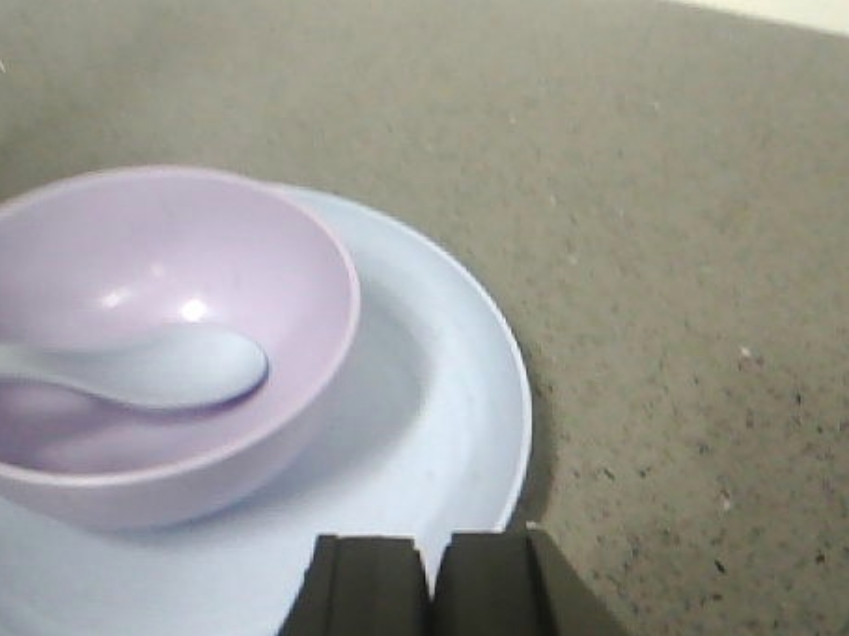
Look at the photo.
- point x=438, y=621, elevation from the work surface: 16 centimetres.
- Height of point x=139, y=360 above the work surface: 3 centimetres.
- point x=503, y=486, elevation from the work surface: 3 centimetres.
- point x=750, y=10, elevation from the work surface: 0 centimetres.
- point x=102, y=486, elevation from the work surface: 6 centimetres.
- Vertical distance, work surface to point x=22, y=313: 3 centimetres.
